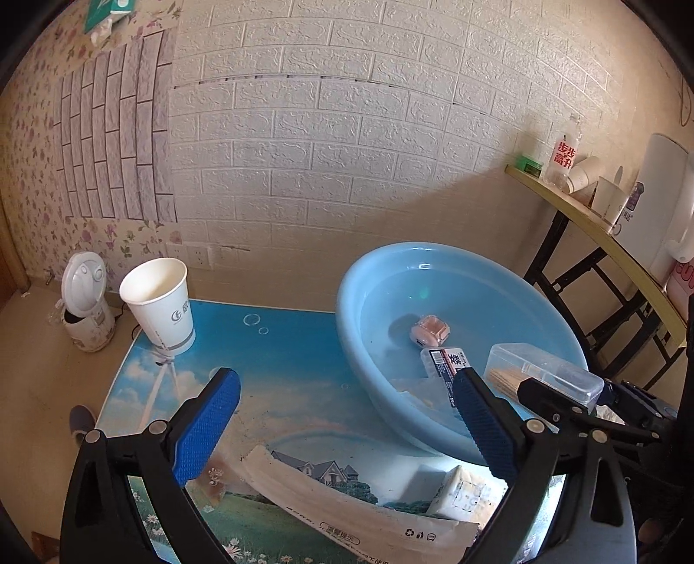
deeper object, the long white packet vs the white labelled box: white labelled box
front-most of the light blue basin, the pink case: light blue basin
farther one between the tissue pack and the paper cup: paper cup
